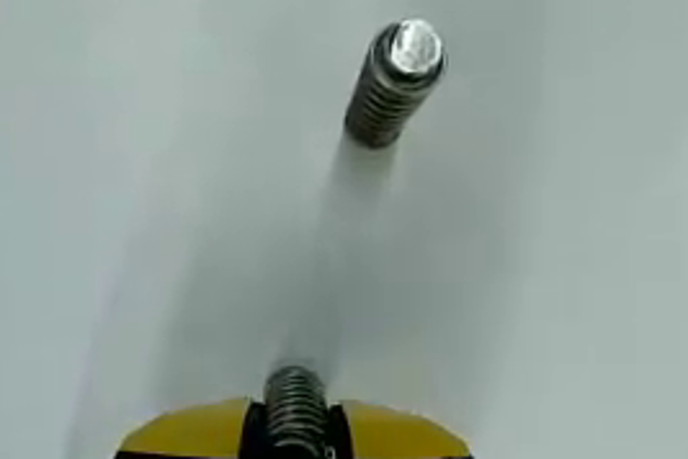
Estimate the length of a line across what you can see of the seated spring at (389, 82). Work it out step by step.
Physical span ≈ 1.4 cm
Edges: (364, 65), (422, 104)
Span in the image = √((422 - 364)² + (104 - 65)²) = 70 px
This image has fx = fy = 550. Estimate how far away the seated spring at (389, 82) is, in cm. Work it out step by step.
Distance from the camera = focal length · physical span / span in the image = 550 · 1.4 / 70 = 11.0 cm
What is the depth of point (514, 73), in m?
0.159
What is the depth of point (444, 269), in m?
0.149
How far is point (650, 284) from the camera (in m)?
0.147
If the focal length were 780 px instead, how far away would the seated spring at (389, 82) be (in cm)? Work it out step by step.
Distance from the camera = focal length · physical span / span in the image = 780 · 1.4 / 70 = 15.6 cm
